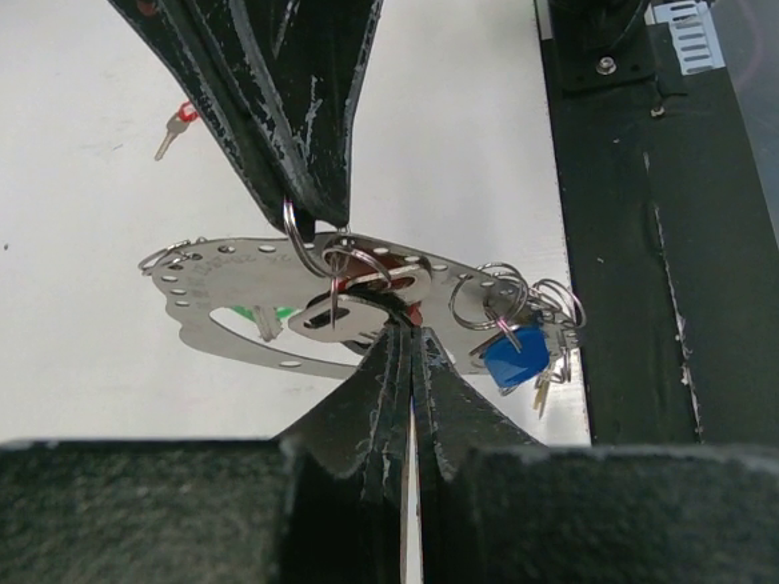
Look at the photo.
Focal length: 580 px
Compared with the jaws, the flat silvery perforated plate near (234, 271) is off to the left.
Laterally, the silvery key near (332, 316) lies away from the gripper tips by 1 inch left.
